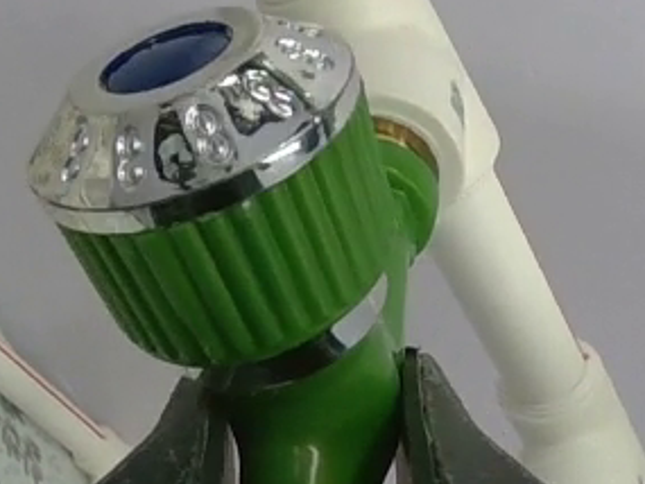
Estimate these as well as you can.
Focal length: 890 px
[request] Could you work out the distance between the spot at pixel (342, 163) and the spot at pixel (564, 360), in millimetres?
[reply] Looks like 166 millimetres.
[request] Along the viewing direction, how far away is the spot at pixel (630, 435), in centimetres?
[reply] The spot at pixel (630, 435) sits about 27.0 centimetres away.
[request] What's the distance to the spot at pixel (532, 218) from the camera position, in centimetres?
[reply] Its depth is about 52.3 centimetres.
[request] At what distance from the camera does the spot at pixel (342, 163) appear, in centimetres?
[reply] Roughly 10.4 centimetres.
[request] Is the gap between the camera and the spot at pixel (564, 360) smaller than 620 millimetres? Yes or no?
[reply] Yes
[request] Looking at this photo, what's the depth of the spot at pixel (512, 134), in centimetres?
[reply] Roughly 50.7 centimetres.
